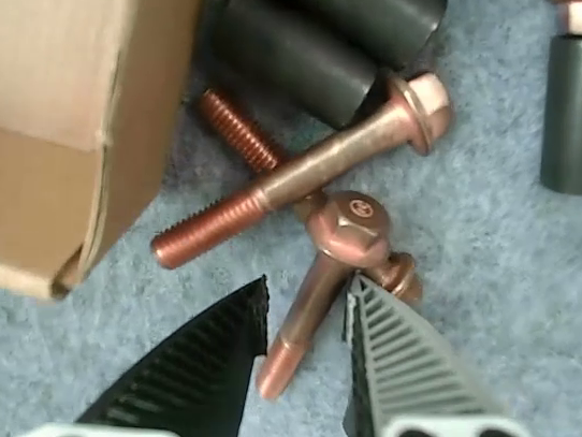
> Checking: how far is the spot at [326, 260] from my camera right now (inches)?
Its depth is about 4.9in.
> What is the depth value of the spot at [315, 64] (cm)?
Maybe 10.3cm.
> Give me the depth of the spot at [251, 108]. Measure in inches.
Somewhere near 4.8in.
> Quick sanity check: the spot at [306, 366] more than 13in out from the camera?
No
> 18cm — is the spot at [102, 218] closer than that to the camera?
Yes
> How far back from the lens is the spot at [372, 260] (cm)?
Looks like 11.5cm.
